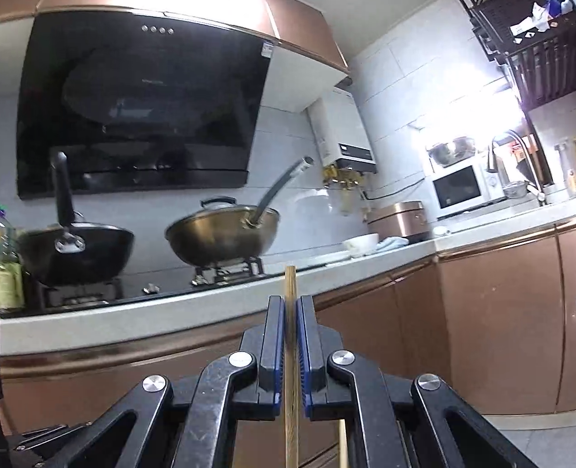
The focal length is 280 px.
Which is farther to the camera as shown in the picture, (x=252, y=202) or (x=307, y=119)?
(x=307, y=119)

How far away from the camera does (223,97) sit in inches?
33.26

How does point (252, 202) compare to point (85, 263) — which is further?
point (252, 202)

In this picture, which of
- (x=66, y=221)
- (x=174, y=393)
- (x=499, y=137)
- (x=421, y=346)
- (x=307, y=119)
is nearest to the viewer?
(x=174, y=393)

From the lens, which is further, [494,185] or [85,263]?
[494,185]

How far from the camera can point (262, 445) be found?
1.219ft

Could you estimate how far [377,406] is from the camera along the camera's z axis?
0.185 feet

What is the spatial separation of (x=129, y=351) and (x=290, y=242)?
37.59 inches

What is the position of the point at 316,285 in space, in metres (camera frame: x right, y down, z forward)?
(0.053, 0.095, 0.509)

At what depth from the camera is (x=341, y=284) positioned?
549 mm

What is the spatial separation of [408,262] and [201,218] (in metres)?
0.558

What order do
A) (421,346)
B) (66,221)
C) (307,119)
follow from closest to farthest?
(66,221), (421,346), (307,119)

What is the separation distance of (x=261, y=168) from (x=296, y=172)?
73.7 centimetres

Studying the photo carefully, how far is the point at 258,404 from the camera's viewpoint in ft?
0.213

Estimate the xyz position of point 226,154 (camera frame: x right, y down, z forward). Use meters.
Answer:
(-0.229, -0.295, 0.991)

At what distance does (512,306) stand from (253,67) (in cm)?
118.9

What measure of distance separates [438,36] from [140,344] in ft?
6.165

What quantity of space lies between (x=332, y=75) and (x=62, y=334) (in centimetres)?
134.8

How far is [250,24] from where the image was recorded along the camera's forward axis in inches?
32.03

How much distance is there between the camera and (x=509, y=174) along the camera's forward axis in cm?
96.6

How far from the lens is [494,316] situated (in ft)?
2.264

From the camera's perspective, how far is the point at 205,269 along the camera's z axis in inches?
28.13

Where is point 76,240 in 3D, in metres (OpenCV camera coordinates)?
(-0.401, 0.013, 0.415)
